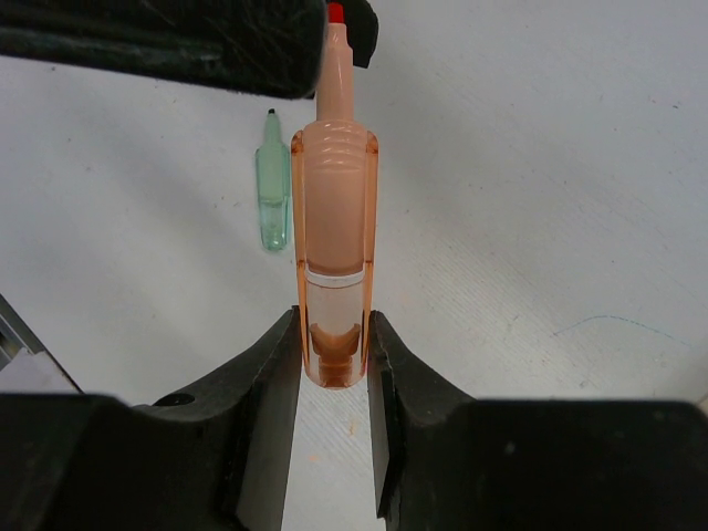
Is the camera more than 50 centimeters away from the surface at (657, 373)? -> no
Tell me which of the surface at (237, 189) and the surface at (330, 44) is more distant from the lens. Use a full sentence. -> Comparing the surface at (237, 189) with the surface at (330, 44), the object at greater depth is the surface at (237, 189).
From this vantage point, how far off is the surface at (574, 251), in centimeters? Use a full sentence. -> The picture puts the surface at (574, 251) at a depth of 31.8 centimeters.
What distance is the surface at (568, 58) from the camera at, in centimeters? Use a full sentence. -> The surface at (568, 58) has a depth from the camera of 33.1 centimeters.
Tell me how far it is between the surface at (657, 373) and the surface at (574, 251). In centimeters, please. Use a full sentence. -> A string stretched from the surface at (657, 373) to the surface at (574, 251) would measure 10.3 centimeters.
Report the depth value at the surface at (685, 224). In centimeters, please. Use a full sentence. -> Along the camera's viewing axis, the surface at (685, 224) is 31.0 centimeters out.
